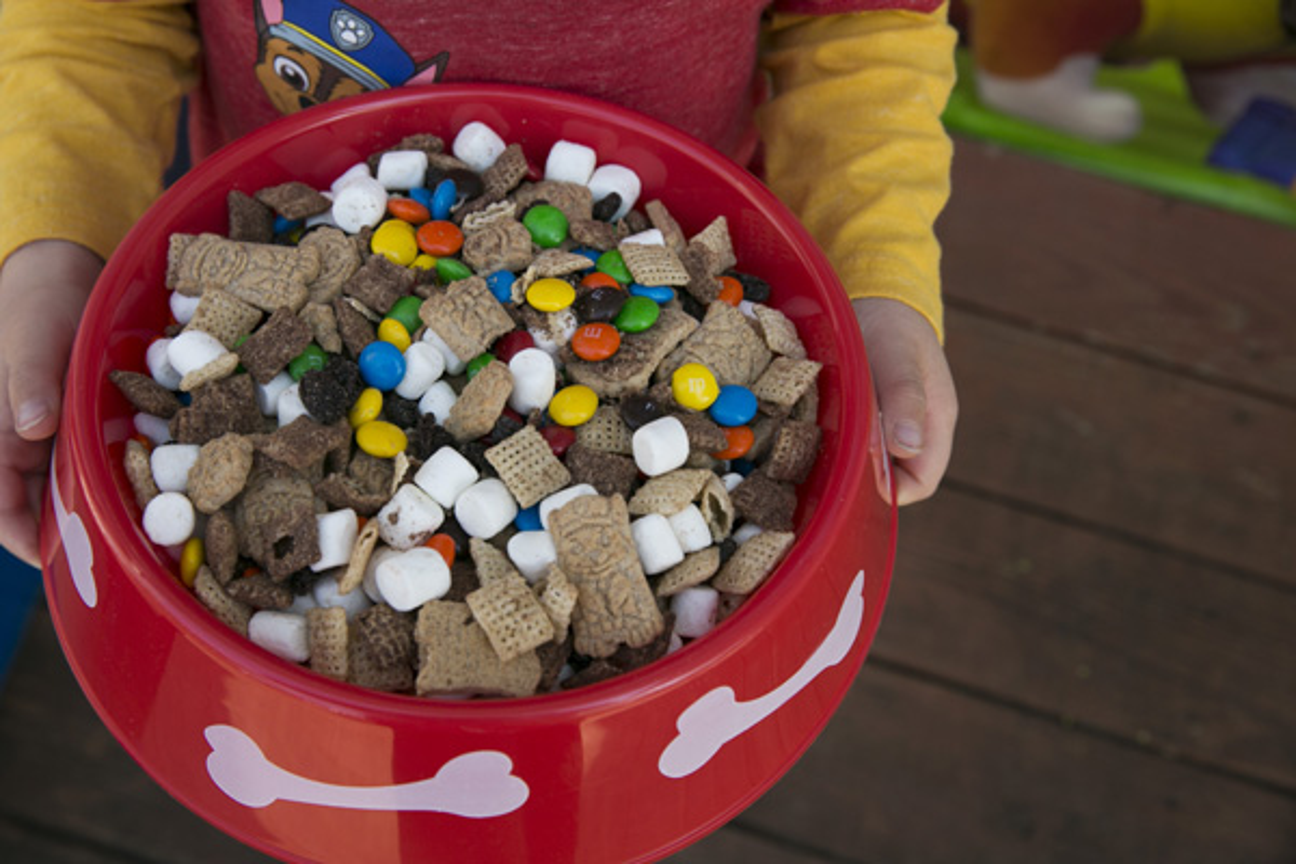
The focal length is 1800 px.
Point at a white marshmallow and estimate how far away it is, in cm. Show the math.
Position in the image: (413, 577)
Edge pixels: (379, 588), (448, 569)
Apparent span = sqrt((448 - 379)^2 + (588 - 569)^2) = 72 px
Real span: about 1.8 cm
Distance = focal length * real span / apparent span = 1800 * 1.8 / 72 = 45.0 cm
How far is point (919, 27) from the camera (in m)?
0.58
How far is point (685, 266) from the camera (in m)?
0.51
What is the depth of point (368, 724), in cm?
42.1
